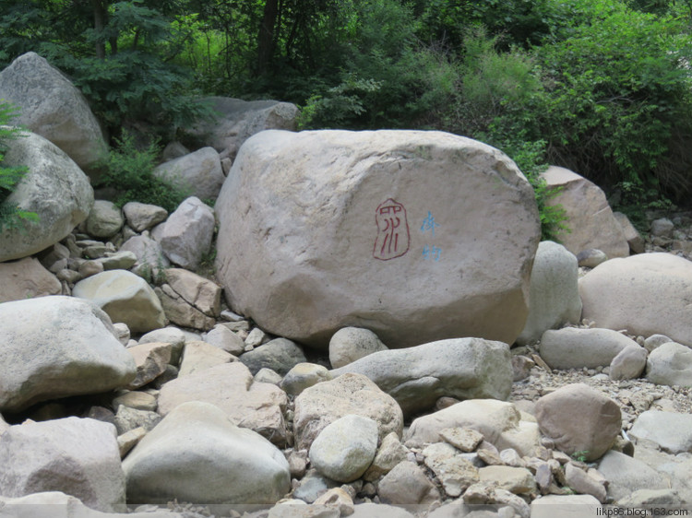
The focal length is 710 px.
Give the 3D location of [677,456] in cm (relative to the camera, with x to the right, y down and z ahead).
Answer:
(198, 118, 427)

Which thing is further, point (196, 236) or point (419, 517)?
point (196, 236)

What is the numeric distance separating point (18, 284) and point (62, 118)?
1766 mm

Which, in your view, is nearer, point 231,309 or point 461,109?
point 231,309

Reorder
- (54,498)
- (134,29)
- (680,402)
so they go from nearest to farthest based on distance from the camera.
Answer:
1. (54,498)
2. (680,402)
3. (134,29)

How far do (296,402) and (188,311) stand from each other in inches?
83.4

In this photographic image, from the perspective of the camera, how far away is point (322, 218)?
18.0 feet

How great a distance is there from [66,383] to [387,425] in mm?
1784

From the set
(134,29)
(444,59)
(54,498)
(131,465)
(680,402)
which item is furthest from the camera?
(444,59)

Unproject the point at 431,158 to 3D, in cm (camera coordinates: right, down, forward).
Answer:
(66, -77, 549)

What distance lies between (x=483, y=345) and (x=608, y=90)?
5.56 meters

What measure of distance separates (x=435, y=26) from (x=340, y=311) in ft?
19.7

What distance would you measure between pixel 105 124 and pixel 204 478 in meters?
5.06

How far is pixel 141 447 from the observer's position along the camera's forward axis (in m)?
3.48

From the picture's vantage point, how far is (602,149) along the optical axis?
9.00 meters

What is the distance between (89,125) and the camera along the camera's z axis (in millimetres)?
6707

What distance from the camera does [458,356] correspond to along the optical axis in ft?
15.1

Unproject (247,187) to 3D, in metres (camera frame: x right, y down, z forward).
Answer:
(-0.87, -0.63, 6.33)

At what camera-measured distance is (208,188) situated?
24.1 feet

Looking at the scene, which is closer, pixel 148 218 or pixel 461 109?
pixel 148 218

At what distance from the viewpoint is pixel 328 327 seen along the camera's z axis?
555 centimetres

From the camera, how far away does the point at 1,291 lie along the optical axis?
5.36 meters

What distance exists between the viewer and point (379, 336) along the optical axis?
18.2ft
